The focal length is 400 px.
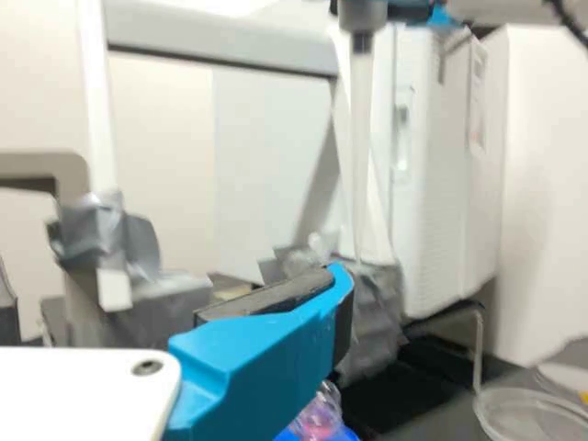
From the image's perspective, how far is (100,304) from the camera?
1.069 feet

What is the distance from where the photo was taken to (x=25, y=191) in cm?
30.6

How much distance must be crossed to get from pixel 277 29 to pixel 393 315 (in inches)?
13.61

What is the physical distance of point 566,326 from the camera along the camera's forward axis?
659mm

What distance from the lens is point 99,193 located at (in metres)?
0.32

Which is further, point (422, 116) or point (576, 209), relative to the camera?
point (576, 209)

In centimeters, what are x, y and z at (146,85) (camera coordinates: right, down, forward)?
(-37.1, -34.1, 101.7)

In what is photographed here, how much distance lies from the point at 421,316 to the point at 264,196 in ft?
0.96

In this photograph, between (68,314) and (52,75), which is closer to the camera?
(68,314)

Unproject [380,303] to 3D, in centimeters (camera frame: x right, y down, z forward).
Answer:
(9.7, 9.3, 45.0)

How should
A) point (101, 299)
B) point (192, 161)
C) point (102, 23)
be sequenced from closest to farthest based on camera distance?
point (101, 299), point (102, 23), point (192, 161)

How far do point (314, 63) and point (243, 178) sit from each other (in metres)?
0.26

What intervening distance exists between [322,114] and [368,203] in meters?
0.15

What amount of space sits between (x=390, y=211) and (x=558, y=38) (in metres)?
0.43

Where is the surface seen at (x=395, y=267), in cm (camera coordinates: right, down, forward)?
(11.5, 5.3, 45.7)

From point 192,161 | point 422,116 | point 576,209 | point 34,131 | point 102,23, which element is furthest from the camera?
point 192,161

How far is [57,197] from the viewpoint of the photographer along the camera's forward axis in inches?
12.26

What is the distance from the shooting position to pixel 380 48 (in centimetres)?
47.3

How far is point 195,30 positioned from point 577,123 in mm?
585

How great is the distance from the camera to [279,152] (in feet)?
1.96

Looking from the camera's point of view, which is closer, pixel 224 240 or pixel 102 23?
pixel 102 23

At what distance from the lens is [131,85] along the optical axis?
100.0 cm

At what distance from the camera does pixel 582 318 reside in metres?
0.64
